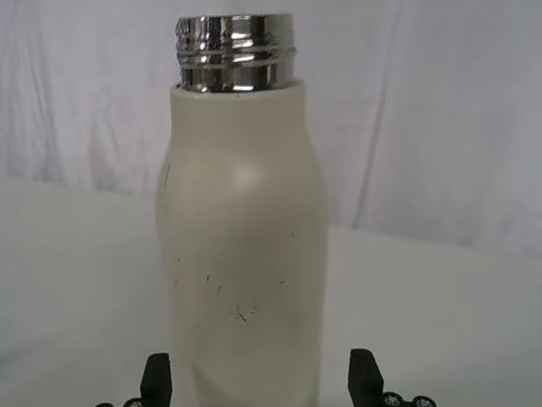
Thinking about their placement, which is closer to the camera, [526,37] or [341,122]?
[526,37]

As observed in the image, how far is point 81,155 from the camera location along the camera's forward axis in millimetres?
730

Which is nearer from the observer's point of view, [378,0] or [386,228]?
[378,0]

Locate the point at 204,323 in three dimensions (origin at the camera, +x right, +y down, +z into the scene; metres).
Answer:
(-0.026, 0.047, 0.173)

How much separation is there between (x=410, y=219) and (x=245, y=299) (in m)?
0.431

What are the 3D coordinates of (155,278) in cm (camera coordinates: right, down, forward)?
(-11.5, 7.5, 43.6)

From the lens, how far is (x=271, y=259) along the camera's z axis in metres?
0.158

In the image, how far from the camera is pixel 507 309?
387 millimetres

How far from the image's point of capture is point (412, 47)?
19.14 inches

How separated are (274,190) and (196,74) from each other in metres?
0.048

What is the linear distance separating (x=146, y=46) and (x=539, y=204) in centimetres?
51.8

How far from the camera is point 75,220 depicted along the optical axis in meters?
0.570

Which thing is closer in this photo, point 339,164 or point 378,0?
point 378,0

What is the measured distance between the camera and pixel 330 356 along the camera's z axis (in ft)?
1.090

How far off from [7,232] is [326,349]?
432 millimetres

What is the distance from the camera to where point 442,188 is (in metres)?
0.528

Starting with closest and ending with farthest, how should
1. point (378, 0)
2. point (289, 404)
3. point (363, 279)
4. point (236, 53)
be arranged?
point (236, 53) → point (289, 404) → point (363, 279) → point (378, 0)

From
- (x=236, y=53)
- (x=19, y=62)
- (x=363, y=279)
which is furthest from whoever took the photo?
(x=19, y=62)

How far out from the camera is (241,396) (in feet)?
0.599

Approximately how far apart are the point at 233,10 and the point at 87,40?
0.794 ft

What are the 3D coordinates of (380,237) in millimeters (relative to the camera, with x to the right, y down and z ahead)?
(124, 39, 516)

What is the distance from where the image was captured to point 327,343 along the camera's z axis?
346mm

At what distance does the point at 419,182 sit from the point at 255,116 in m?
0.426
